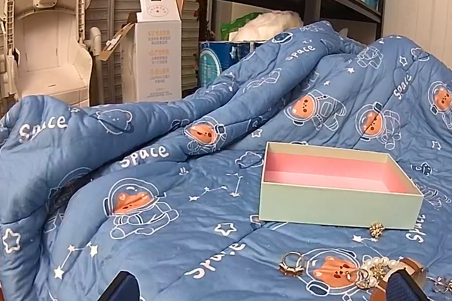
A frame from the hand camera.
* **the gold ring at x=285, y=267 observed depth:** 28.0 cm
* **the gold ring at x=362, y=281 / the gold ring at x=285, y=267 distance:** 7.5 cm
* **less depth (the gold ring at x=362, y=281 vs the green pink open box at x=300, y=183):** the gold ring
